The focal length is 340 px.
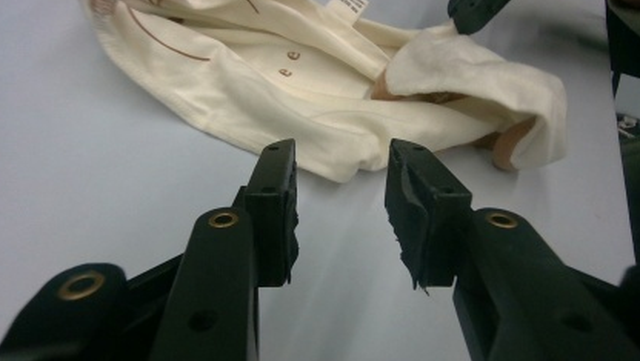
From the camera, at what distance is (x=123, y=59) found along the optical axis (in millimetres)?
178

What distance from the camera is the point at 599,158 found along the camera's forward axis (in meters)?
0.22

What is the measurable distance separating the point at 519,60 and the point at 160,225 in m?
0.28

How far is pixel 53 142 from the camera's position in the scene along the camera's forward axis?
161 millimetres

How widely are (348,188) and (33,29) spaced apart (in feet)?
0.70

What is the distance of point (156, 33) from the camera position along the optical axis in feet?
0.60

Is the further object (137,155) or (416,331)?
(137,155)

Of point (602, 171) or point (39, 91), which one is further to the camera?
point (602, 171)

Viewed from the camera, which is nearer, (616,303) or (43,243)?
(616,303)

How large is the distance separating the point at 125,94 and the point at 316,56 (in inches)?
4.50

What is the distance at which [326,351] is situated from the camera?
131mm

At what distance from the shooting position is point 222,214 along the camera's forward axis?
7.7 centimetres

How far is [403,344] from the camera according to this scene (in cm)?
13.6

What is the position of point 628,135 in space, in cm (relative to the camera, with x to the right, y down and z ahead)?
(21.8, -3.2, 23.5)

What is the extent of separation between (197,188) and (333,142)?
69mm

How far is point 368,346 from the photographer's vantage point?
134mm

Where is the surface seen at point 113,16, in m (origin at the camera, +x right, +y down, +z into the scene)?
(-0.109, -0.086, 0.173)

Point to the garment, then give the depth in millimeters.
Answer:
(300, 94), 199 millimeters
